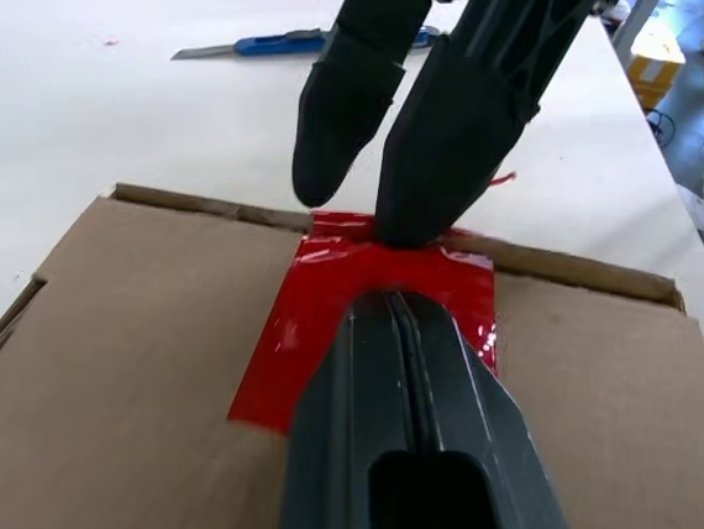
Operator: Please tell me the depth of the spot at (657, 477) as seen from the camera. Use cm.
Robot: 8.2
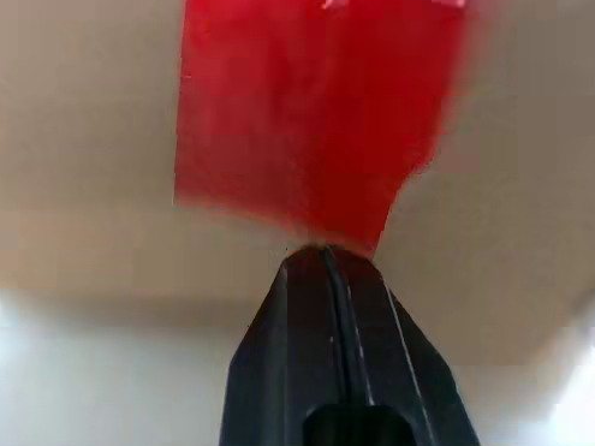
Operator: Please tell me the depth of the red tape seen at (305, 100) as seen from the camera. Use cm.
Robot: 7.7
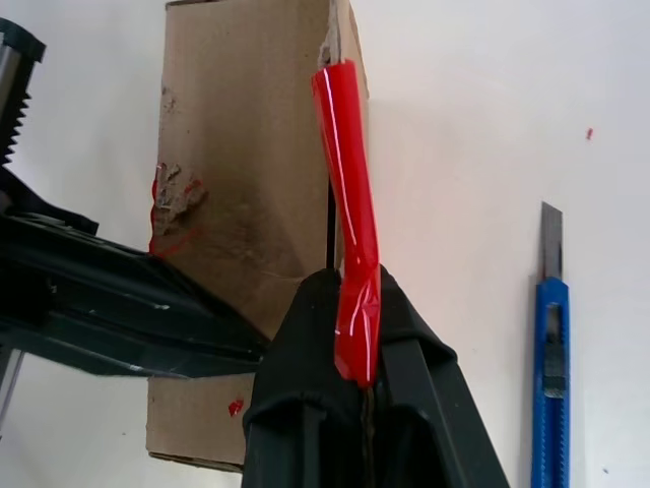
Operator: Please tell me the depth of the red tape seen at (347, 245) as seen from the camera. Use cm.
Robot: 6.5
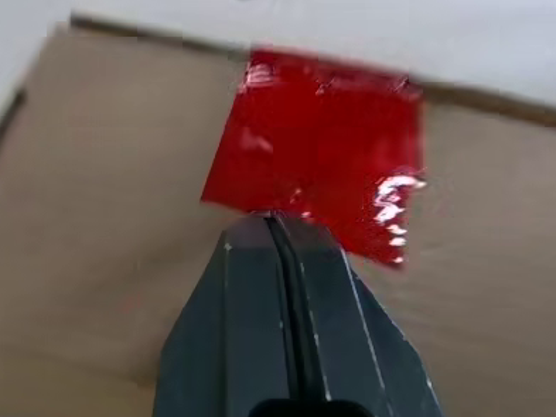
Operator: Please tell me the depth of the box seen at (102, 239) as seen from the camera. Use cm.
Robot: 10.2
